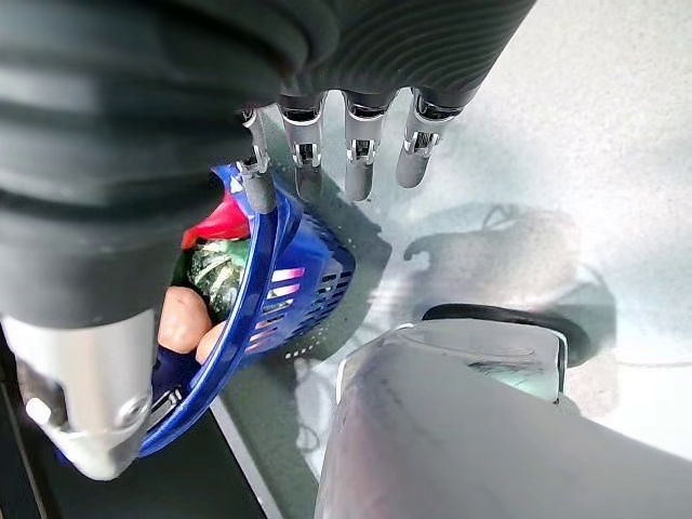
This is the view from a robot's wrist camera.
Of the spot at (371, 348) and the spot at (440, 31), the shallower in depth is the spot at (440, 31).
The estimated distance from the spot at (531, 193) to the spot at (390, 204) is two hundred eight millimetres.
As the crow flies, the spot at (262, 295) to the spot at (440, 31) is one hundred ninety-eight millimetres.
